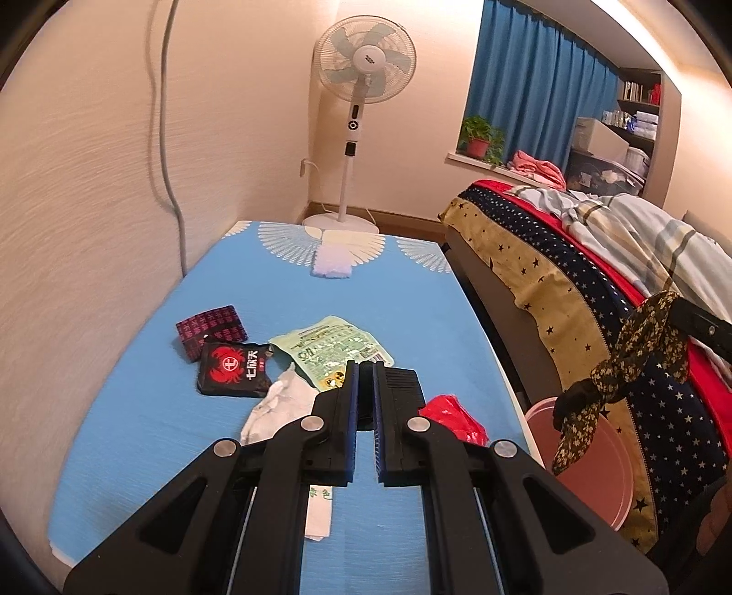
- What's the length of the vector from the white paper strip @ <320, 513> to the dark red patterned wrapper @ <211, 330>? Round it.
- Roughly 23 cm.
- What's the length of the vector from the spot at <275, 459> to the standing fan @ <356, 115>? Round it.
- Roughly 135 cm.
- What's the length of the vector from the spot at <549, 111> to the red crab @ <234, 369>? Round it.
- Roughly 272 cm.
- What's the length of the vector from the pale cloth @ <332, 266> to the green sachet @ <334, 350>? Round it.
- Roughly 20 cm.
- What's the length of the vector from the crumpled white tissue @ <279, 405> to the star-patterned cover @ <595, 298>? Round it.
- Roughly 53 cm.
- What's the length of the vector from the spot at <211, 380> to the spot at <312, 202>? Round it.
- Roughly 145 cm.
